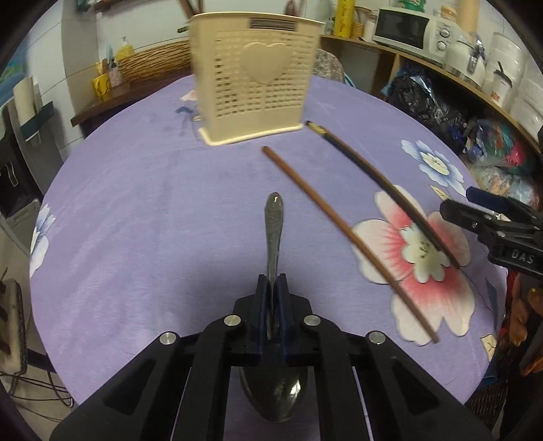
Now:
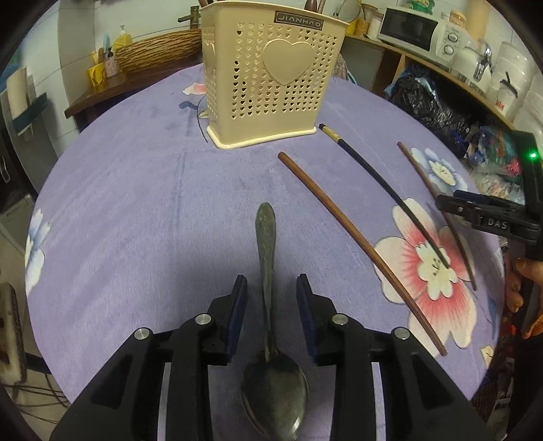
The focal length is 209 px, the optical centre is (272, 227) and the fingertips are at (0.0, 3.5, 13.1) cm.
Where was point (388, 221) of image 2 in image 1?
[370, 205]
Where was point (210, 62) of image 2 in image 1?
[197, 68]
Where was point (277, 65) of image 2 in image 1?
[257, 66]
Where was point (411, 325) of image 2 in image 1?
[396, 308]
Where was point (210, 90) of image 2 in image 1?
[199, 94]
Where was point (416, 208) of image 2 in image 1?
[403, 194]
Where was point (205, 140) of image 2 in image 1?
[196, 139]
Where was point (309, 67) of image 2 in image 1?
[288, 66]
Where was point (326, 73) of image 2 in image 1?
[307, 71]
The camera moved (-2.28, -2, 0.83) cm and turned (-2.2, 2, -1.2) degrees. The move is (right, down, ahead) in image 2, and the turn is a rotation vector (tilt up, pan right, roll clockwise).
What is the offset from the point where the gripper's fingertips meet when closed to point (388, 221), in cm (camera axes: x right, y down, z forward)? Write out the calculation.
In image 1: (370, 205)
Lens distortion: too large to triangulate
Estimated depth ≈ 17.6 cm
Right of the camera ≈ 11.0 cm
Down from the camera ≈ -0.6 cm
Offset = (right, down, depth) - fingertips = (11.0, -0.6, 17.6) - (0.0, 3.5, 13.1) = (11.0, -4.1, 4.5) cm
Between the fingers? no
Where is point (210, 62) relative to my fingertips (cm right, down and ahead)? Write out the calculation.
In image 1: (197, 68)
Lens distortion: too large to triangulate
Estimated depth ≈ 13.9 cm
Right of the camera ≈ -5.6 cm
Down from the camera ≈ -15.1 cm
Offset = (right, down, depth) - fingertips = (-5.6, -15.1, 13.9) - (0.0, 3.5, 13.1) = (-5.6, -18.6, 0.8) cm
Between the fingers? no
